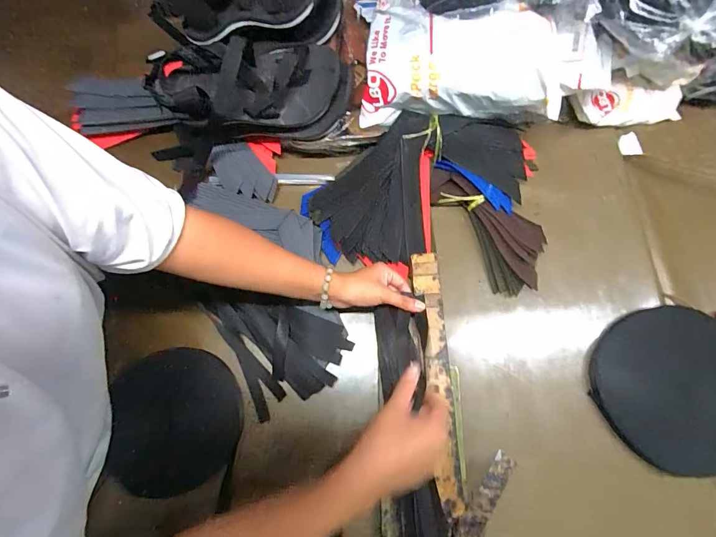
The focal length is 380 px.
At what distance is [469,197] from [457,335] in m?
0.204

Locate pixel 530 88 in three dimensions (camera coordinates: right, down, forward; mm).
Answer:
(220, -229, 480)

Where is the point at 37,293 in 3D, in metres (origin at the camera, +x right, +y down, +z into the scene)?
(-0.210, 0.017, 0.246)

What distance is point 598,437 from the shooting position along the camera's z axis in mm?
498

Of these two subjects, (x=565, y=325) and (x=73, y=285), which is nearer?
(x=73, y=285)

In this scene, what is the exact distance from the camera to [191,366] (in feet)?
1.744

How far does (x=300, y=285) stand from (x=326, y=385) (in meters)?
0.164

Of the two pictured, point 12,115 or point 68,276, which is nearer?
point 12,115

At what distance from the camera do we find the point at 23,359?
234 mm

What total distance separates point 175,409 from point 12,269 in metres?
0.352

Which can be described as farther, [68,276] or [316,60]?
[316,60]

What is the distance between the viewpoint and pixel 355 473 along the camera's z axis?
31.9 centimetres

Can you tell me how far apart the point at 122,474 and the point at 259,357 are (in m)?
0.221

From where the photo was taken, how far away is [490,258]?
56.8 cm

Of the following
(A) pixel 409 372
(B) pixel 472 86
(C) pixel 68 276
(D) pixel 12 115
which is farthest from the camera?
(B) pixel 472 86

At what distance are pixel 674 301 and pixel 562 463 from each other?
0.947 feet

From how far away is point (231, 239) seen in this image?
1.291 feet

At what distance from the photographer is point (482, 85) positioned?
1.598ft

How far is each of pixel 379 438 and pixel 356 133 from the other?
42.1cm

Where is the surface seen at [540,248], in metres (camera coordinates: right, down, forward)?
(0.271, -0.029, 0.557)

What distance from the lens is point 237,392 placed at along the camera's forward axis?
530 mm

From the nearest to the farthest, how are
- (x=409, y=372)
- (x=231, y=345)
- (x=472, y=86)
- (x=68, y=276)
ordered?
(x=68, y=276)
(x=409, y=372)
(x=472, y=86)
(x=231, y=345)

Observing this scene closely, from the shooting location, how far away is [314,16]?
1.760 feet
